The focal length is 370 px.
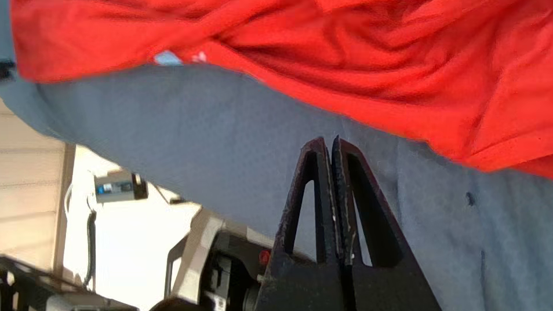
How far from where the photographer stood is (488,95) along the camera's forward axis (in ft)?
0.681

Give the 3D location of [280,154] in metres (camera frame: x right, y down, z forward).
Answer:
(0.004, -0.001, 0.318)

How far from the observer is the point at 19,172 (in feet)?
4.603

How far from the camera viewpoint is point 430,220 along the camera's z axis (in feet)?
0.812

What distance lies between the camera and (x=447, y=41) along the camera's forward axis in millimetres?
226

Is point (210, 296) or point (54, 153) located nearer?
point (210, 296)

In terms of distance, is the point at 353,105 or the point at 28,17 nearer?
the point at 353,105

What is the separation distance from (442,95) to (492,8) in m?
0.055

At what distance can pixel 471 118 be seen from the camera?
0.691 ft

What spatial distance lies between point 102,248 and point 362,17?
148.5cm

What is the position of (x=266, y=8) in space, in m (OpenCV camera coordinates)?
(-0.007, -0.114, 0.291)

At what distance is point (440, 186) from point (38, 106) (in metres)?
0.537

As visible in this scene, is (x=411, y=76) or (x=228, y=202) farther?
(x=228, y=202)

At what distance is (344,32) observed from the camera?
0.854ft

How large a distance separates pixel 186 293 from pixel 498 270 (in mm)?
753

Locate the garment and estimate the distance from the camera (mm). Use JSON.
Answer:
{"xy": [364, 40], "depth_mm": 257}

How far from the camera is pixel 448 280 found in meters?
0.249

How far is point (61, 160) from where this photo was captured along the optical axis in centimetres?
153.0
